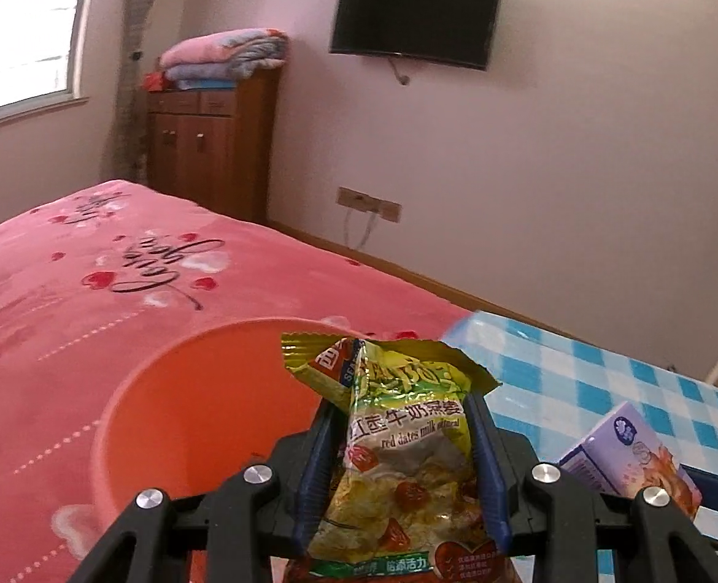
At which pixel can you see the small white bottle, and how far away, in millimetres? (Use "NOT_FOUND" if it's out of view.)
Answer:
NOT_FOUND
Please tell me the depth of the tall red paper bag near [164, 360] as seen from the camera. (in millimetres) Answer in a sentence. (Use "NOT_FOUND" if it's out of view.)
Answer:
NOT_FOUND
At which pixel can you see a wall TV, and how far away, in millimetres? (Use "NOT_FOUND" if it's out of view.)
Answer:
[413, 18], 1221 millimeters
